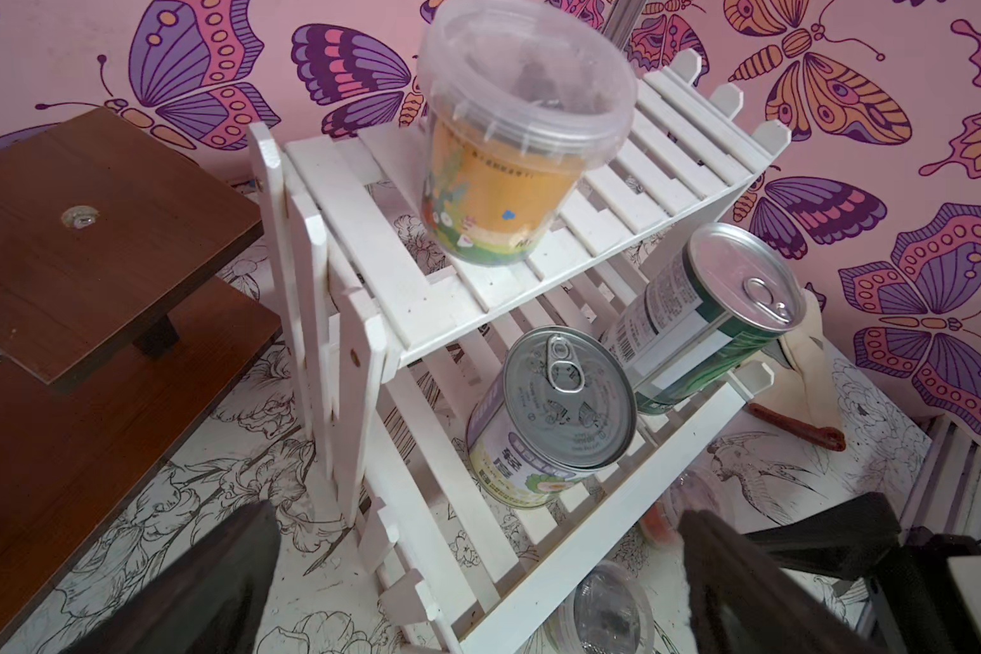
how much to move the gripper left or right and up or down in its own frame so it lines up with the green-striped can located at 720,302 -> In the gripper's own frame, pointing the fingers straight at the green-striped can located at 720,302 calls for a shift of 13.1 centimeters to the right and 2.3 centimeters down.
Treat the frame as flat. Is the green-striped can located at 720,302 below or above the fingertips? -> In the frame, the green-striped can located at 720,302 is above the fingertips.
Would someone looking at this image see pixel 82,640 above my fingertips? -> No.
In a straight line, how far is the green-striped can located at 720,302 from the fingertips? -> 19.5 centimeters in a straight line.
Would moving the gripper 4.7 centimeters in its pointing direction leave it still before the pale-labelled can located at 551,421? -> Yes.
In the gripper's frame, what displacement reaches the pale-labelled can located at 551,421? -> The fingertips will meet the pale-labelled can located at 551,421 after a gripper-frame move of 3.5 centimeters to the right, 6.3 centimeters down and 9.9 centimeters forward.
